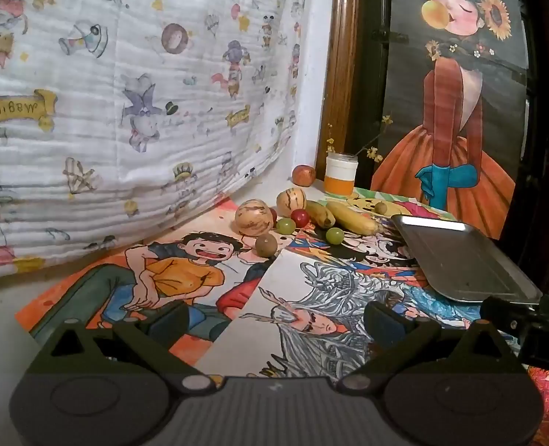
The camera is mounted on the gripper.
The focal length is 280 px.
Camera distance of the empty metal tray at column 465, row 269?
about 336 mm

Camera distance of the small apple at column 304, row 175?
about 730 mm

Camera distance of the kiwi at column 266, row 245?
about 316 mm

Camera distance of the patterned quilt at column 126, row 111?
about 204 mm

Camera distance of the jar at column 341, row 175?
about 670 mm

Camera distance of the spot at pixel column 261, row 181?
about 608 mm

